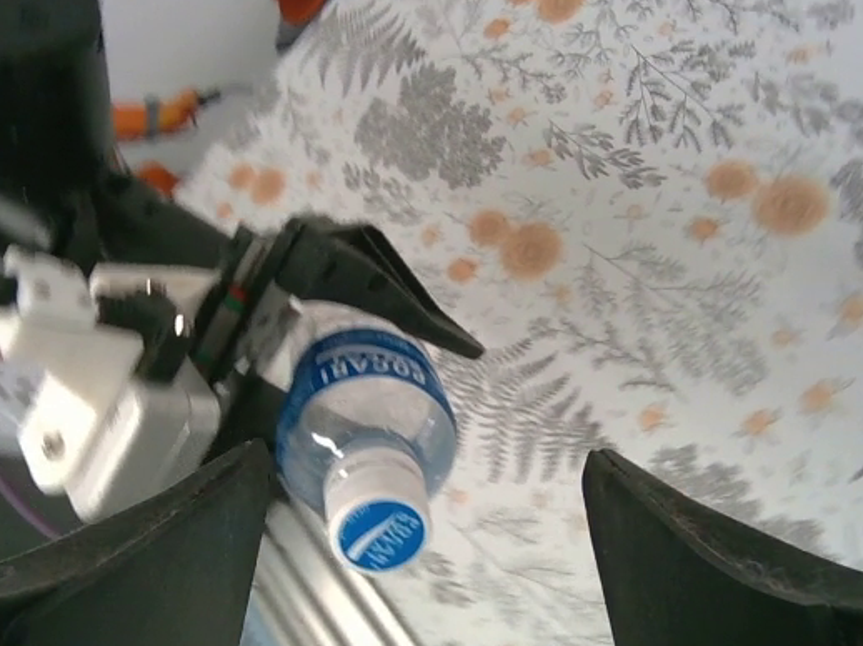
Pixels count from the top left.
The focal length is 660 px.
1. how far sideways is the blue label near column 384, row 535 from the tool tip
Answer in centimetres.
Left 1.2 centimetres
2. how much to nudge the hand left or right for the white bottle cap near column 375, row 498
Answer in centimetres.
Left 1.4 centimetres
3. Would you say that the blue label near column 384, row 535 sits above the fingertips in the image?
No
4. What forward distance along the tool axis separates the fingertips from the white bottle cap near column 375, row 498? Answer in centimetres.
0.8 centimetres
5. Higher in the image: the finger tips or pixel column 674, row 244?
Pixel column 674, row 244
